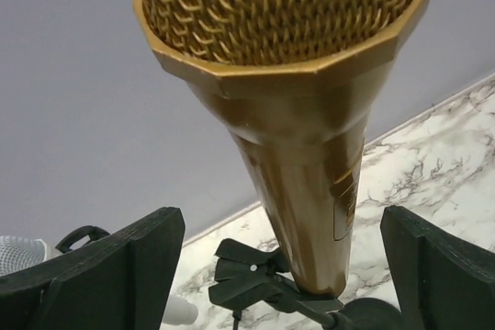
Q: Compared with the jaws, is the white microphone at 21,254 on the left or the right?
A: Left.
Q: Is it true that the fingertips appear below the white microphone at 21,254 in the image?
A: No.
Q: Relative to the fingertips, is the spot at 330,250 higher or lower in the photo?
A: Lower.
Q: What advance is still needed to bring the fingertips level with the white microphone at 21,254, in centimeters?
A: 4.5 cm.
